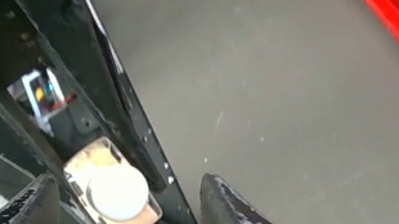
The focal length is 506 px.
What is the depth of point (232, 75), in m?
0.555
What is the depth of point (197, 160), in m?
0.551
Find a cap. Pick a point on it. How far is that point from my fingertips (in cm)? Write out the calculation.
Where the fingertips would meet: pixel (130, 183), depth ~ 14.9 cm
Cap: pixel (119, 192), depth ~ 16.6 cm
Ahead = object depth - fingertip depth = 16.6 - 14.9 = 1.7 cm
Right of the fingertips ~ -0.4 cm
Down from the fingertips ~ 0.5 cm
Total distance = sqrt(ahead**2 + right**2 + down**2) = sqrt(1.7**2 + (-0.4)**2 + 0.5**2) = 1.8 cm
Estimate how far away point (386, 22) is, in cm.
43.4
